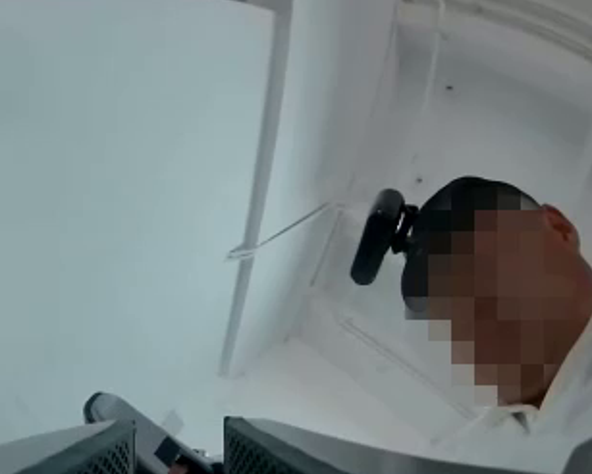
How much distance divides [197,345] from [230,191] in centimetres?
95.7

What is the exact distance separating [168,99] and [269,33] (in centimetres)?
52.0

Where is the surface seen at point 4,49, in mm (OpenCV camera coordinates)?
(-532, -423, 346)

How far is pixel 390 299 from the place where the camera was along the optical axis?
247.1 centimetres

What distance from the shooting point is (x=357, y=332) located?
2.656 m

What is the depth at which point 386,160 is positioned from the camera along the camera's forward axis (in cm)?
219.0

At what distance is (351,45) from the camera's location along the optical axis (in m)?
1.497

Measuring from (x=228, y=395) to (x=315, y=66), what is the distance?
2266 millimetres

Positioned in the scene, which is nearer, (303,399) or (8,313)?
(8,313)

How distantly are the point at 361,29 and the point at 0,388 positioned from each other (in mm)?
2325

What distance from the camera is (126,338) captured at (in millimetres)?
1011

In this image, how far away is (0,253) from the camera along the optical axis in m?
0.470

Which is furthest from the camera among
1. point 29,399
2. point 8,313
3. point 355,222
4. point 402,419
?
point 402,419

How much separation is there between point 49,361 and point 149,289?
478 mm

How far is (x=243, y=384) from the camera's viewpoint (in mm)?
2239

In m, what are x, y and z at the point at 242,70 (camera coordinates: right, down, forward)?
(-0.156, -0.598, 0.984)

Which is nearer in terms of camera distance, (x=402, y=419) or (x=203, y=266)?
(x=203, y=266)

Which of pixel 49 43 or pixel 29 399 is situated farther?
pixel 29 399

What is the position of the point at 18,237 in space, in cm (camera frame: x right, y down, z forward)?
(-67.4, -1.8, 50.5)

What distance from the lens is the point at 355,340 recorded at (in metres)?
2.674

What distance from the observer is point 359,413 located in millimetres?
2540

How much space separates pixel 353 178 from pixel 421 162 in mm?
484

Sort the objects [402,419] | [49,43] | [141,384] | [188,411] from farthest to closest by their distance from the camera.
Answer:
1. [402,419]
2. [188,411]
3. [141,384]
4. [49,43]
